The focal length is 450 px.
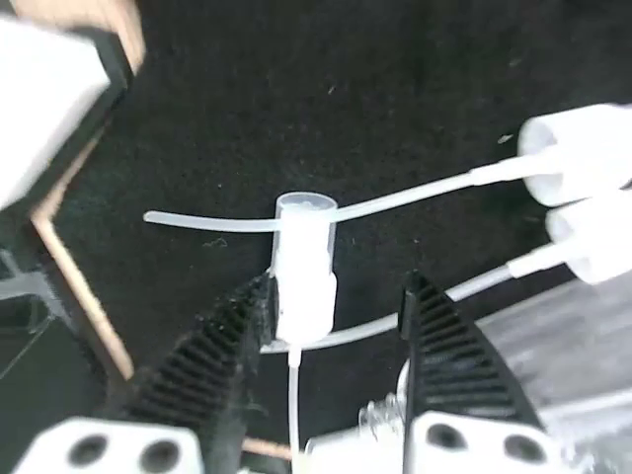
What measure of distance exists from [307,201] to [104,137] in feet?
0.203

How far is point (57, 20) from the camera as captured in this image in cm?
11.7

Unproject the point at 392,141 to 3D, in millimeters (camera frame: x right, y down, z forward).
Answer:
(24, -27, 130)

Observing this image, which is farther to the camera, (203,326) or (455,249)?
(455,249)

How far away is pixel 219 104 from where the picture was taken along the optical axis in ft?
0.414

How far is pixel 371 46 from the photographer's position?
0.392 ft

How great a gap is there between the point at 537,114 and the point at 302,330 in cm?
9.4

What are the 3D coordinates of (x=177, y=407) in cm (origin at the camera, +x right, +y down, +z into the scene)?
(-2.6, 3.4, 8.8)

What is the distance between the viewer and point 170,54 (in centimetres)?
12.1

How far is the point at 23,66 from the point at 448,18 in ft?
0.359

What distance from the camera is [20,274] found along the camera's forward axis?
15.0 cm

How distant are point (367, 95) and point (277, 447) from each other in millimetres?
150

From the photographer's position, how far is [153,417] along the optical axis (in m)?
0.085

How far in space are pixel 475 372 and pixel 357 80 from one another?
0.080 m

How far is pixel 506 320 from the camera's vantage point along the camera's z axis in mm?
157

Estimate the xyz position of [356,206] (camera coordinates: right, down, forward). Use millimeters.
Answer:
(15, -8, 139)

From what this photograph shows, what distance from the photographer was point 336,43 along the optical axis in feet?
0.391

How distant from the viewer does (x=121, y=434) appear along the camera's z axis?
0.251 ft

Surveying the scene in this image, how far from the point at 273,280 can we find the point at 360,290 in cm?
3.4

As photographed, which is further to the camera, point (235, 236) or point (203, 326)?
point (235, 236)
